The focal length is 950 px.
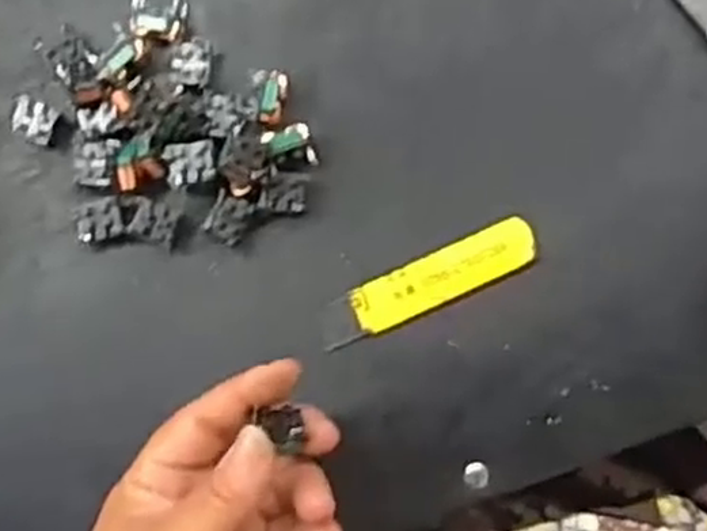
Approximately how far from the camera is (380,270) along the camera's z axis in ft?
1.328

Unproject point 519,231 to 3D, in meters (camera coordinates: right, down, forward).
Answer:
(0.070, -0.014, 0.397)

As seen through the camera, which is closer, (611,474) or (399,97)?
(399,97)

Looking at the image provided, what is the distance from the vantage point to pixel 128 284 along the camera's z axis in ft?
1.363

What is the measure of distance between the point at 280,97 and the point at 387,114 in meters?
0.046

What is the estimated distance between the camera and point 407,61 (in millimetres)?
410

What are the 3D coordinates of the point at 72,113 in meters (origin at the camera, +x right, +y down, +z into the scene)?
(-0.117, -0.064, 0.415)

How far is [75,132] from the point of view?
1.363 ft

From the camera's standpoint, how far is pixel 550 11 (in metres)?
0.405

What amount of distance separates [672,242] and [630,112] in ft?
0.191

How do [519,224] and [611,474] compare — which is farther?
[611,474]

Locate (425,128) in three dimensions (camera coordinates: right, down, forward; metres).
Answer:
(0.031, -0.058, 0.405)

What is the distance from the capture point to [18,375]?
0.419 meters

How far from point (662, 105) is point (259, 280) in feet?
0.614

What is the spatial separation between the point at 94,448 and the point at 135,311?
0.060m

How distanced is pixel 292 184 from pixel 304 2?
0.081 m

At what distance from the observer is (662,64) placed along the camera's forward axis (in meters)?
0.400

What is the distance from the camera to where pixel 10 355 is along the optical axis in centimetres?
42.0

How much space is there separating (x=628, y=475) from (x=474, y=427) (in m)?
0.119

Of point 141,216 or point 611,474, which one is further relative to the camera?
point 611,474

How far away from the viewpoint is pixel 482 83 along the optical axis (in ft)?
1.321
